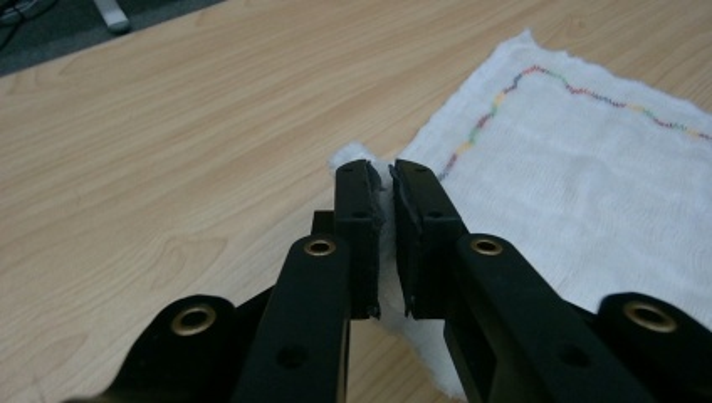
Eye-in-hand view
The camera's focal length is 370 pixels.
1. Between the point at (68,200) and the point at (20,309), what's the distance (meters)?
About 0.054m
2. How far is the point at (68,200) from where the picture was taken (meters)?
About 0.181m
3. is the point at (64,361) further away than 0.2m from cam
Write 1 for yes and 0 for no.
0
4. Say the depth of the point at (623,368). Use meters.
About 0.049m
